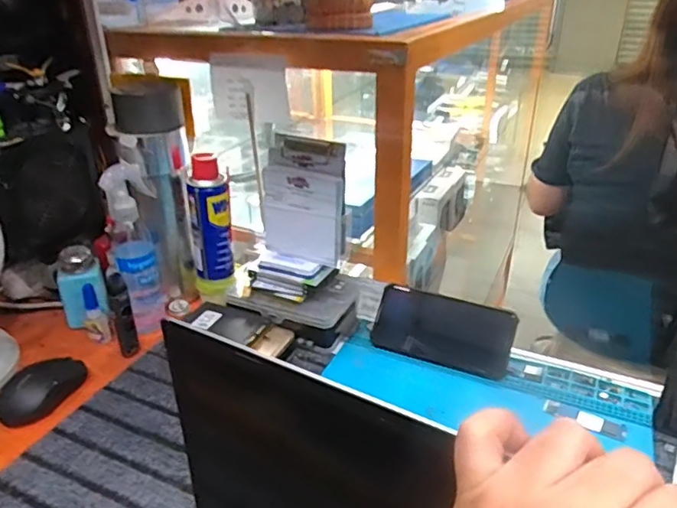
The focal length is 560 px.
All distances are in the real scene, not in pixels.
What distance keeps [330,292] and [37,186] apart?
0.394 meters

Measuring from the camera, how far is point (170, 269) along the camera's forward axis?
780mm

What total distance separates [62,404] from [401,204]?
0.454 m

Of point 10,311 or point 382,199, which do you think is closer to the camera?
point 382,199

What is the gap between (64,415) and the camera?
24.60 inches

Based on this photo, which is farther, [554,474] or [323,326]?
[323,326]

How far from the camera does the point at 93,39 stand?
723 mm

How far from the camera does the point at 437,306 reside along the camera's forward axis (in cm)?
66.5

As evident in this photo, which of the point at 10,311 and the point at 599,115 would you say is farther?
the point at 599,115

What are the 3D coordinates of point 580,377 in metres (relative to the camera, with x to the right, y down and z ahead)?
(0.272, 0.139, 0.626)

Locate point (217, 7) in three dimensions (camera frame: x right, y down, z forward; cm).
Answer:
(-17.1, -35.0, 79.0)

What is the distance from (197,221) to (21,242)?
0.231 metres

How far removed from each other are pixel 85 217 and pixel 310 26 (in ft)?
1.425

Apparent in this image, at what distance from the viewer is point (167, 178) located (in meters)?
0.706

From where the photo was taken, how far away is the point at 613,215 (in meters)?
1.058

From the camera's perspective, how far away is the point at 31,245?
2.432ft

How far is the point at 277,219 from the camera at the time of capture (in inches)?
27.55

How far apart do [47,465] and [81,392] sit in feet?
0.359

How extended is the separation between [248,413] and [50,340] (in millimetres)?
417

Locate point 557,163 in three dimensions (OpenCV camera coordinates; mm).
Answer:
(436, -181, 1111)

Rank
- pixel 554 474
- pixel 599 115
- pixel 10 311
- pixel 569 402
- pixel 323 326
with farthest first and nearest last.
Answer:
pixel 599 115 → pixel 10 311 → pixel 323 326 → pixel 569 402 → pixel 554 474

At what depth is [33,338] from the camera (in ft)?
2.421

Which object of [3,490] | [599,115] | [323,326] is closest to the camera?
[3,490]
